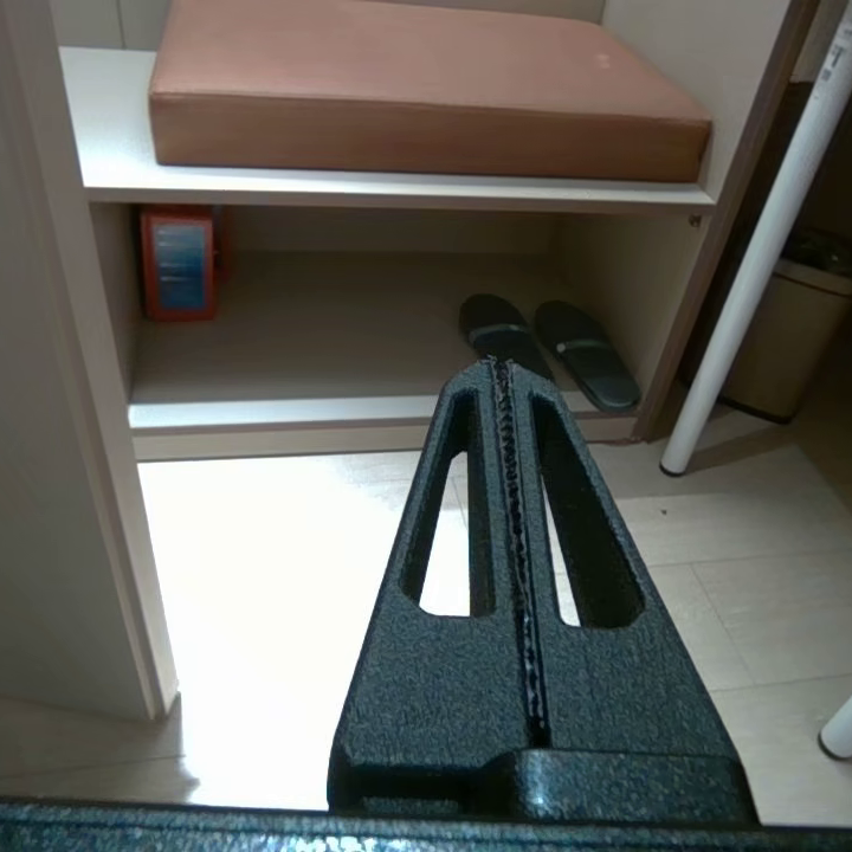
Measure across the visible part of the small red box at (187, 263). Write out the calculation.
Physical size ~ 11.0 cm
Edges: (141, 263), (214, 263)
Size in the image = 214 - 141 = 73 px
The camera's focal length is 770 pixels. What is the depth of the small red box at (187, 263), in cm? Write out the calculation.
Distance = focal length * physical size / size in the image = 770 * 11.0 / 73 = 116.0 cm
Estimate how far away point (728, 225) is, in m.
1.015
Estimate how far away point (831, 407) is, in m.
1.349
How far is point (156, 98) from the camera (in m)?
0.840
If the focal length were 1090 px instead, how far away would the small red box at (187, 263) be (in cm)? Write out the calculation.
Distance = focal length * physical size / size in the image = 1090 * 11.0 / 73 = 164.2 cm
